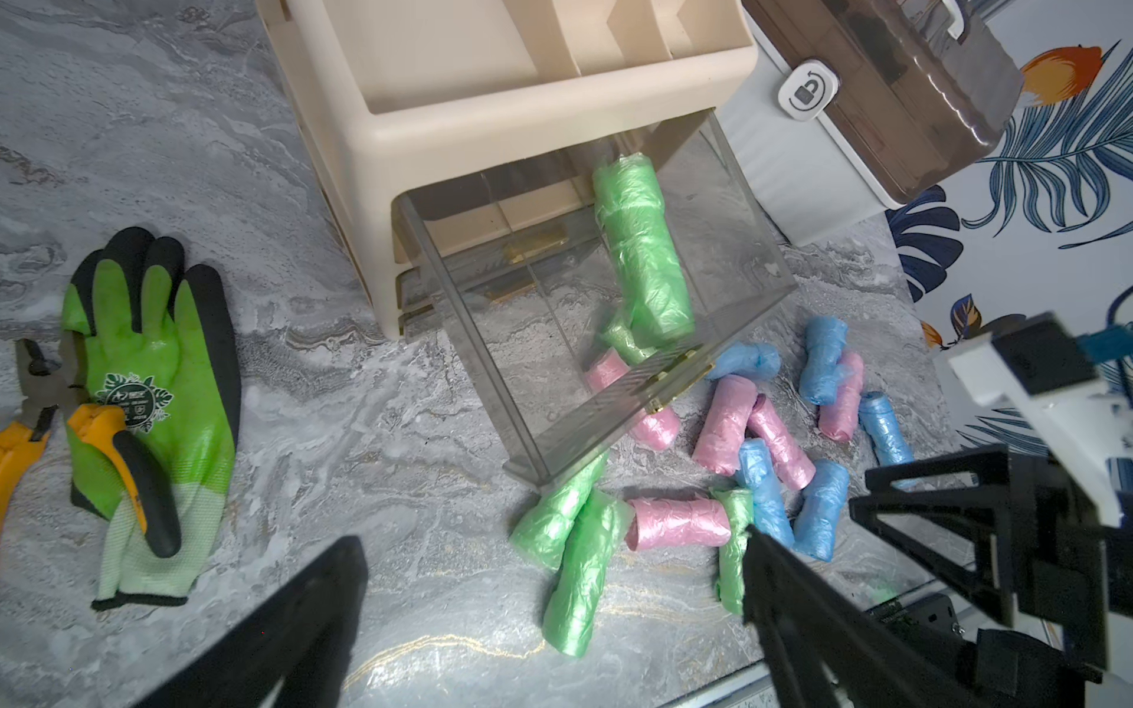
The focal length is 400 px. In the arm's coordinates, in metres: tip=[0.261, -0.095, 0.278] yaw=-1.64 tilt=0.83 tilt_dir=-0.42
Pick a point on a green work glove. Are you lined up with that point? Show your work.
Green work glove: pixel (151, 320)
Going straight down, the gripper lands at: (445, 491)
Error right in the image: about -0.213 m
Error up in the image: about 0.112 m
Image right, in the arm's axes = (cos(yaw), sin(yaw)) = (cos(-1.64), sin(-1.64)) = (-0.069, -0.998)
Image up, in the arm's axes = (-sin(yaw), cos(yaw)) = (0.998, -0.069)
Move = error right * image right + error up * image up = -0.213 * (-0.069, -0.998) + 0.112 * (0.998, -0.069) = (0.126, 0.205) m
New position = tip + move = (0.261, -0.095) + (0.126, 0.205) = (0.387, 0.110) m
Length of the move = sqrt(0.126^2 + 0.205^2) = 0.241 m
Lined up (within 0.02 m)? 0.241 >= 0.02, so no
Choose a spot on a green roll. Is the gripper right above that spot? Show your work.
Green roll: pixel (608, 514)
Going straight down, the gripper lands at: (445, 491)
Error right in the image: about 0.134 m
Error up in the image: about -0.019 m
Image right, in the arm's axes = (cos(yaw), sin(yaw)) = (cos(-1.64), sin(-1.64)) = (-0.069, -0.998)
Image up, in the arm's axes = (-sin(yaw), cos(yaw)) = (0.998, -0.069)
Move = error right * image right + error up * image up = 0.134 * (-0.069, -0.998) + (-0.019) * (0.998, -0.069) = (-0.028, -0.132) m
New position = tip + move = (0.261, -0.095) + (-0.028, -0.132) = (0.233, -0.227) m
Length of the move = sqrt((-0.028)^2 + (-0.132)^2) = 0.135 m
Lined up (within 0.02 m)? 0.135 >= 0.02, so no
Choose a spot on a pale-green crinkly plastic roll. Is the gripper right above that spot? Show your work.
Pale-green crinkly plastic roll: pixel (627, 190)
Going straight down, the gripper lands at: (445, 491)
Error right in the image: about 0.070 m
Error up in the image: about 0.161 m
Image right, in the arm's axes = (cos(yaw), sin(yaw)) = (cos(-1.64), sin(-1.64)) = (-0.069, -0.998)
Image up, in the arm's axes = (-sin(yaw), cos(yaw)) = (0.998, -0.069)
Move = error right * image right + error up * image up = 0.070 * (-0.069, -0.998) + 0.161 * (0.998, -0.069) = (0.156, -0.081) m
New position = tip + move = (0.261, -0.095) + (0.156, -0.081) = (0.417, -0.176) m
Length of the move = sqrt(0.156^2 + (-0.081)^2) = 0.176 m
Lined up (within 0.02 m)? 0.176 >= 0.02, so no
